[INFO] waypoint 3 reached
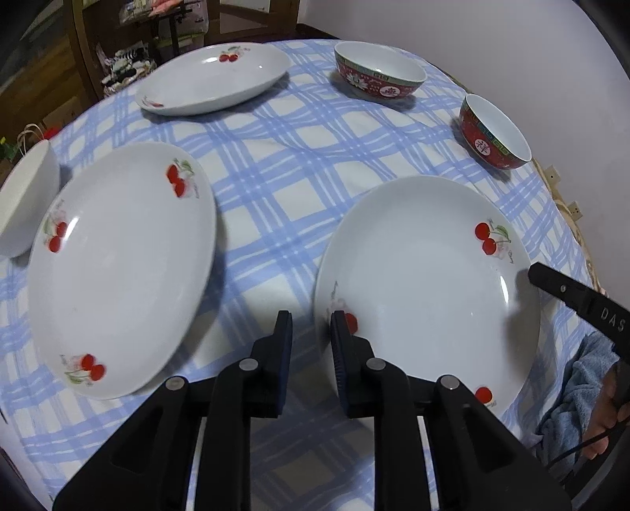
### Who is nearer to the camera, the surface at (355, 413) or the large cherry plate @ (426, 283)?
The surface at (355, 413) is closer.

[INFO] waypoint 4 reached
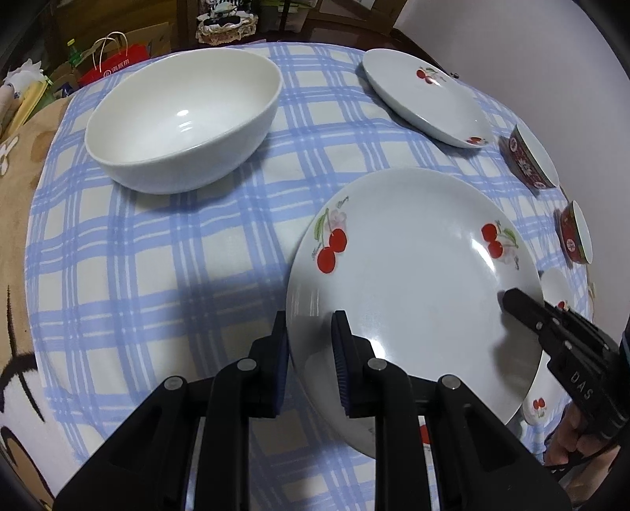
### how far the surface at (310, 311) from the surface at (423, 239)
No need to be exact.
Close to 4 in.

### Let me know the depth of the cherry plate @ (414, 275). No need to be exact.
I'd estimate 6 in.

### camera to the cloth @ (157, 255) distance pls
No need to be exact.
That's 5 in.

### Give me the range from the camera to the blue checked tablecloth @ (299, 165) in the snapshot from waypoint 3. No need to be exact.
Roughly 7 in from the viewpoint.

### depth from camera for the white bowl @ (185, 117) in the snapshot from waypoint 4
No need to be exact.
It's 6 in away.

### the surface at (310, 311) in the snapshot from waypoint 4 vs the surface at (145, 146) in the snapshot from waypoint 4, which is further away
The surface at (145, 146) in the snapshot from waypoint 4.

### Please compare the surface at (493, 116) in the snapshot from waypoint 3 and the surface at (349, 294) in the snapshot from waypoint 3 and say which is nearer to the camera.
The nearer one is the surface at (349, 294) in the snapshot from waypoint 3.

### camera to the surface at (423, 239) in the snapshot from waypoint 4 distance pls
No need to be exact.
The depth is 6 in.

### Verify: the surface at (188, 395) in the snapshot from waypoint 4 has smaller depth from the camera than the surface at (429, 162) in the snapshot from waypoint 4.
yes

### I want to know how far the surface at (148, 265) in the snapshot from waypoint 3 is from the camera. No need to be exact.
It's roughly 5 in from the lens.

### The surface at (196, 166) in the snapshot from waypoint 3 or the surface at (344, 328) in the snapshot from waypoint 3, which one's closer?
The surface at (344, 328) in the snapshot from waypoint 3 is nearer.

